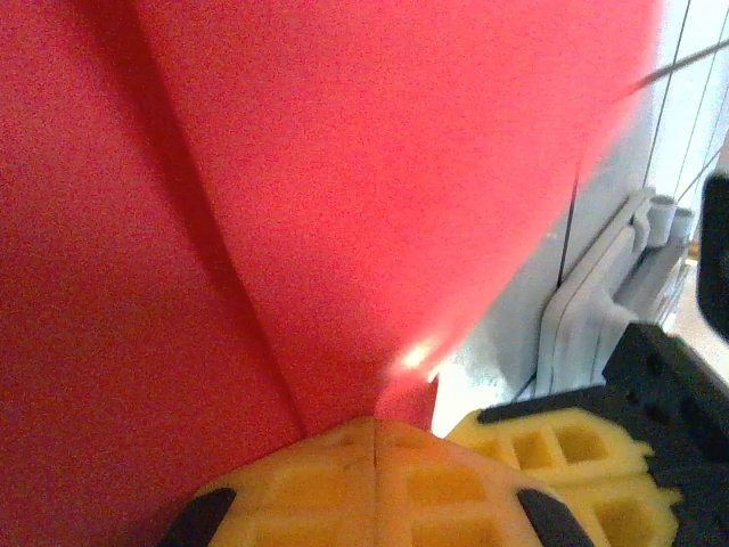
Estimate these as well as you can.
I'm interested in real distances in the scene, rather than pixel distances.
The distance of pixel (234, 310) from pixel (687, 59) is about 25.4 centimeters.
The depth of pixel (347, 50) is 6.4 centimeters.
Of pixel (213, 357) and pixel (418, 381), the one in front from the camera's view is pixel (213, 357).
